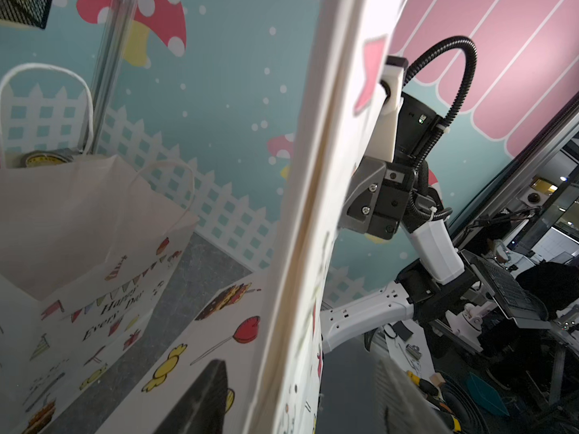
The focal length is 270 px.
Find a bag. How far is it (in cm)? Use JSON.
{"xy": [44, 254], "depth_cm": 34.9}
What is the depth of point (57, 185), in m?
0.315
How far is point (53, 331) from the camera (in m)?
0.235
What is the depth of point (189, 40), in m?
0.675
